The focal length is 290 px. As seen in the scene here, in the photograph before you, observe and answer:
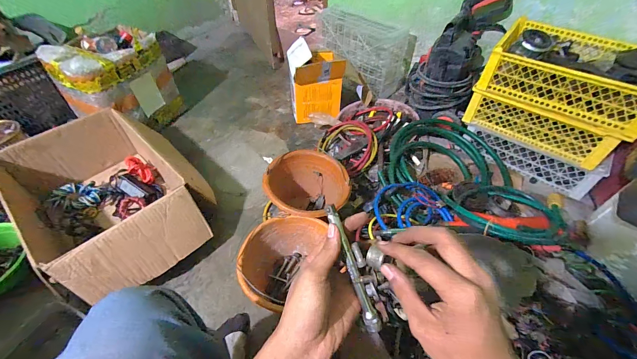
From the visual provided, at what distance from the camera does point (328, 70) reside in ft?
3.421

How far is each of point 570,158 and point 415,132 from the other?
0.478 m

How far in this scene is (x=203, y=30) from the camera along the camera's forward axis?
1.836 meters

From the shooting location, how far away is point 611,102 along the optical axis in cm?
76.5

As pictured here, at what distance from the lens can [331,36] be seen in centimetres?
134.6

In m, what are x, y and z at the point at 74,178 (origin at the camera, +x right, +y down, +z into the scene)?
(-0.799, -0.004, 0.955)

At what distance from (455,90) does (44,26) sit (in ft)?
5.308

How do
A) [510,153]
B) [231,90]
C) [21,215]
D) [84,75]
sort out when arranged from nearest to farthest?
[21,215], [84,75], [510,153], [231,90]

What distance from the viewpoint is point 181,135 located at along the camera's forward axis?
120.2 centimetres

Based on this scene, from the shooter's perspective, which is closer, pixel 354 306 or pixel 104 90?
pixel 354 306

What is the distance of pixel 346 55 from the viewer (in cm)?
136.0

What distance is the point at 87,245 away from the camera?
0.650 metres

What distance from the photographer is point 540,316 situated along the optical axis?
70.3 cm

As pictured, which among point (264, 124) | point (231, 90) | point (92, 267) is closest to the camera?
point (92, 267)

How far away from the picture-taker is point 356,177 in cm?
106.0

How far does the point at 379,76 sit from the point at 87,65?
1.086m

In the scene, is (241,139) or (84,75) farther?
(241,139)

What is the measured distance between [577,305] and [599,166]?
0.453m

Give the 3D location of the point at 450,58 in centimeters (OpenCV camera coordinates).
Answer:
(48.2, -44.3, 106.9)

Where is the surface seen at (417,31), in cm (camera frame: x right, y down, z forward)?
(43.1, -64.1, 126.7)

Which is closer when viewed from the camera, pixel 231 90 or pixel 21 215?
pixel 21 215

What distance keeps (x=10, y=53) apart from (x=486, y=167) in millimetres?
1688

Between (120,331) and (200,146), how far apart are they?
0.986 m
